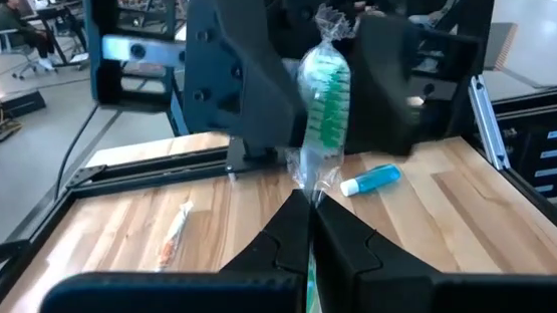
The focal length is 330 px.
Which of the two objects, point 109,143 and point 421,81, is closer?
point 421,81

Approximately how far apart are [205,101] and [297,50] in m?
0.062

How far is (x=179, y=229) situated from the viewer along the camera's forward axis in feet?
1.676

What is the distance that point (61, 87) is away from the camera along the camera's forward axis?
4.552 meters

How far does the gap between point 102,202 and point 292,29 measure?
0.582 m

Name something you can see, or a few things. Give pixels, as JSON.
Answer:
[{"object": "wrapped toothbrush", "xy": [322, 112]}]

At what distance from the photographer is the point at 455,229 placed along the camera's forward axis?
422mm

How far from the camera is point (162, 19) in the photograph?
14.8cm

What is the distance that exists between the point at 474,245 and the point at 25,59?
5795mm

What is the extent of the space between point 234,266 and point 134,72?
12.6 centimetres

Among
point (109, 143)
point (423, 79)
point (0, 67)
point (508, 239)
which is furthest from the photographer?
point (0, 67)

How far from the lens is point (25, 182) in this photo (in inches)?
101.98

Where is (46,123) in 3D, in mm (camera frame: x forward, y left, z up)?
(3631, 2628, 371)

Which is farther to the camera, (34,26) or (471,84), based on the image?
(34,26)

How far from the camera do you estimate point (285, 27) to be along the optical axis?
0.161 meters

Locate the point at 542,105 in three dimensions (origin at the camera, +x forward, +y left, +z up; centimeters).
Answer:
(59.9, -49.1, 9.5)

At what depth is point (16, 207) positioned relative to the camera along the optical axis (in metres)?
2.311

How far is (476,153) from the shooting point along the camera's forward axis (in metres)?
0.541
